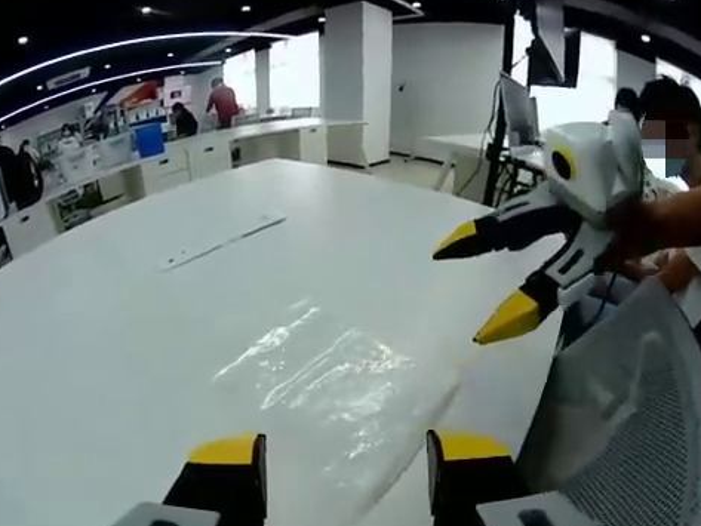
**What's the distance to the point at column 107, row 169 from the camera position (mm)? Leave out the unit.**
1598

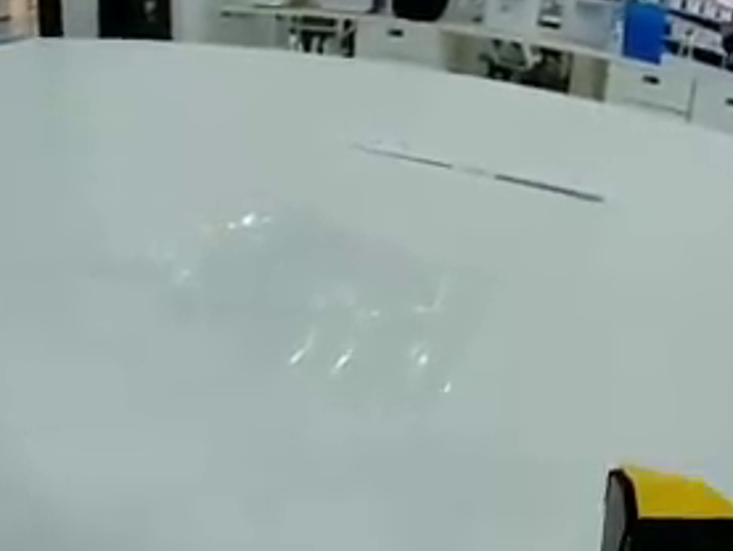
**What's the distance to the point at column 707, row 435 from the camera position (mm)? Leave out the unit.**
275

